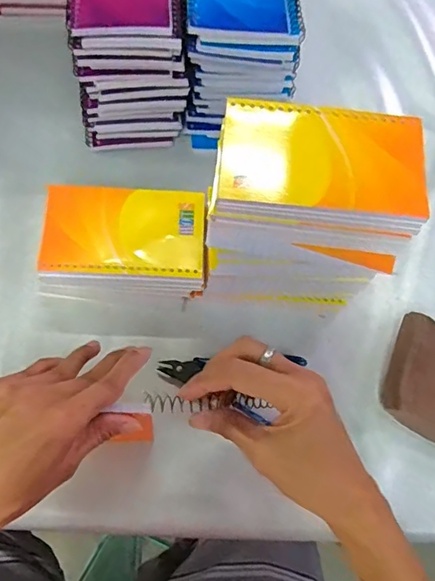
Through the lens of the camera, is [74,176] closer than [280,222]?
No

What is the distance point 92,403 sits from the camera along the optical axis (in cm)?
28.6

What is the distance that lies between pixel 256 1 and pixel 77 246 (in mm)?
250

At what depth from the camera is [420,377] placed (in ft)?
1.28

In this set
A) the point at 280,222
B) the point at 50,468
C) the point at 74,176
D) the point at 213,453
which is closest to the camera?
the point at 50,468

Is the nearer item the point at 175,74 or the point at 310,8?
the point at 175,74

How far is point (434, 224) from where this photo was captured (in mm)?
496

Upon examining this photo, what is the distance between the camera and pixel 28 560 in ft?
1.73

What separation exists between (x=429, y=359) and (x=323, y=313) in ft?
0.30

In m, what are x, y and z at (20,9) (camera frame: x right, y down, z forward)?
(-0.218, -0.306, 0.561)

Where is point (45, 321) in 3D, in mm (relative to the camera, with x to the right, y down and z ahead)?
(-148, 27, 414)

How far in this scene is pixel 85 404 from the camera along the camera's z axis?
281 millimetres

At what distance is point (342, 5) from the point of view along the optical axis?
0.59m

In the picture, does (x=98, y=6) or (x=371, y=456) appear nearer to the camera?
(x=371, y=456)

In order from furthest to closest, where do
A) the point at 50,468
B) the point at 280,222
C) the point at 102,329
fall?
the point at 102,329 → the point at 280,222 → the point at 50,468

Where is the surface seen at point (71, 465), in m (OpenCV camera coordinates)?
(-0.090, 0.108, 0.288)

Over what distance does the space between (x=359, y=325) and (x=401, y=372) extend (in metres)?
0.06

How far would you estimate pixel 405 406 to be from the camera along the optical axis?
1.254 feet

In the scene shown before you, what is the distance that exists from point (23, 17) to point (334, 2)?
343mm

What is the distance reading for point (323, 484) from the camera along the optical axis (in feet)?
0.93

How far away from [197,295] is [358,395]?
0.16 metres

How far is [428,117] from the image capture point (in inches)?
21.57

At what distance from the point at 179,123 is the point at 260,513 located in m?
0.36
